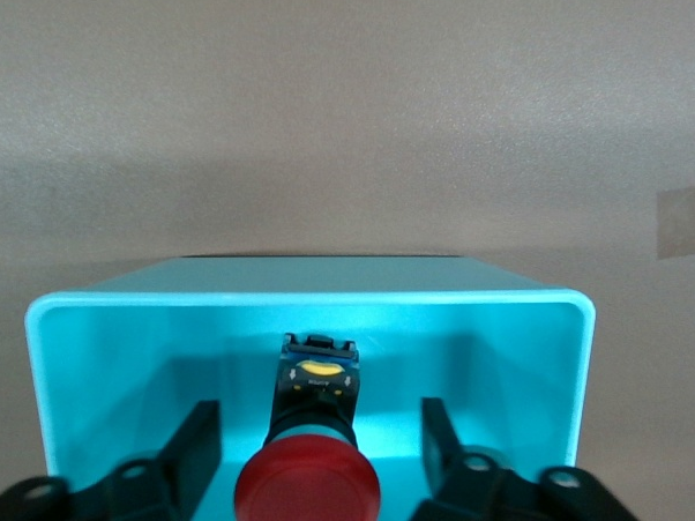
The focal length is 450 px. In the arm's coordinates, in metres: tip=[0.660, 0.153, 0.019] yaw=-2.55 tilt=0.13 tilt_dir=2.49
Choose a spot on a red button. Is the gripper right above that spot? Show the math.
Red button: pixel (309, 493)
Spot straight below the gripper: (322, 382)
Offset right in the picture ~ -0.001 m
Offset up in the picture ~ 0.014 m (as if seen from straight overhead; perspective puts the point's pixel below the landing spot)
Picture right, in the arm's axes = (cos(yaw), sin(yaw)) = (cos(-2.55), sin(-2.55)) = (-0.830, -0.558)
Picture up, in the arm's axes = (-sin(yaw), cos(yaw)) = (0.558, -0.830)
Move = offset right * picture right + offset up * picture up = -0.001 * (-0.830, -0.558) + 0.014 * (0.558, -0.830) = (0.009, -0.011) m
New position = tip + move = (0.660, 0.153) + (0.009, -0.011) = (0.669, 0.142) m
Distance to move = sqrt(0.009**2 + (-0.011)**2) = 0.014 m
Lined up (within 0.02 m)? 0.014 < 0.02, so yes
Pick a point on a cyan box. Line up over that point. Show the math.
Cyan box: pixel (312, 299)
Spot straight below the gripper: (322, 382)
Offset right in the picture ~ 0.000 m
Offset up in the picture ~ 0.060 m
Picture right, in the arm's axes = (cos(yaw), sin(yaw)) = (cos(-2.55), sin(-2.55)) = (-0.830, -0.558)
Picture up, in the arm's axes = (-sin(yaw), cos(yaw)) = (0.558, -0.830)
Move = offset right * picture right + offset up * picture up = 0.000 * (-0.830, -0.558) + 0.060 * (0.558, -0.830) = (0.033, -0.050) m
New position = tip + move = (0.660, 0.153) + (0.033, -0.050) = (0.693, 0.103) m
Distance to move = sqrt(0.033**2 + (-0.050)**2) = 0.060 m
Lined up to begin with (within 0.02 m)? 0.060 >= 0.02, so no
